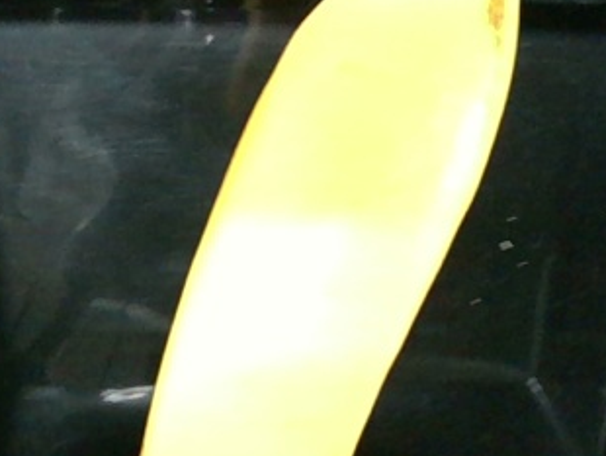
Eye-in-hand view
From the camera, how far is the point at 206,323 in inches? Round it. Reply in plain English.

Its depth is about 4 inches.

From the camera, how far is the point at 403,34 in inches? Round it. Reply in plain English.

Its depth is about 4 inches.

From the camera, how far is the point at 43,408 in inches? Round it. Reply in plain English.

Its depth is about 13 inches.

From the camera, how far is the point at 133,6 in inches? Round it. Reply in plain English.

Its depth is about 11 inches.

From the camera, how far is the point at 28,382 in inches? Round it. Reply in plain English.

Its depth is about 13 inches.

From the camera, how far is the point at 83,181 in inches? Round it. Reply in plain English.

Its depth is about 12 inches.

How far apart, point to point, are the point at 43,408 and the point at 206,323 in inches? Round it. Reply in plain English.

Just about 10 inches.

